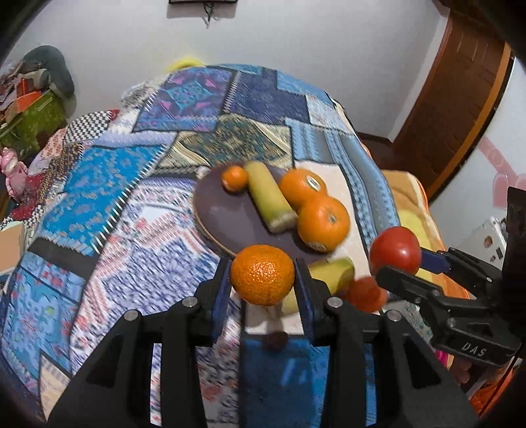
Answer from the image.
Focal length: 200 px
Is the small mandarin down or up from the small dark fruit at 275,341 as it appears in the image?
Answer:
Up.
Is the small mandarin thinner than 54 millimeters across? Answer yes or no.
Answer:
Yes.
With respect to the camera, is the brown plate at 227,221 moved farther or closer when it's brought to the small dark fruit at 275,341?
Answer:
Closer.
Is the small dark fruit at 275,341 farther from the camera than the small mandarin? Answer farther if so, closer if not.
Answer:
Closer.
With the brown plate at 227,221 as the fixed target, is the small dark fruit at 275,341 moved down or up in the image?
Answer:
Up.
